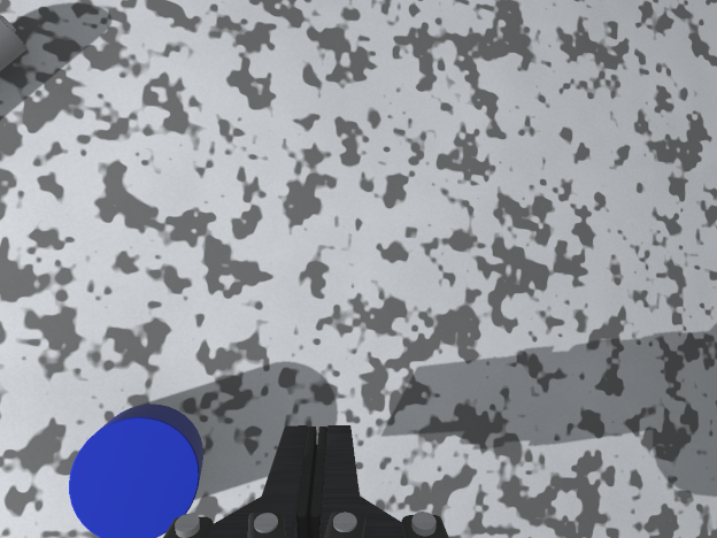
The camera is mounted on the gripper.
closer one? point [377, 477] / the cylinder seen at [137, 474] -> The cylinder seen at [137, 474].
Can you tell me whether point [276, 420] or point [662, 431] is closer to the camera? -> Point [276, 420].
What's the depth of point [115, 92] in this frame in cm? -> Approx. 15.8 cm.
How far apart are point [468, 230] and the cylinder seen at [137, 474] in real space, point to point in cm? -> Approx. 11.9 cm.
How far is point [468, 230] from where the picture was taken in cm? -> Approx. 17.9 cm.
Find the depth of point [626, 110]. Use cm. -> Approx. 19.8 cm.
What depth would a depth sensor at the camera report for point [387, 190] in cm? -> Approx. 17.4 cm.
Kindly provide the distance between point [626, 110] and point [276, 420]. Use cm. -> Approx. 16.2 cm.
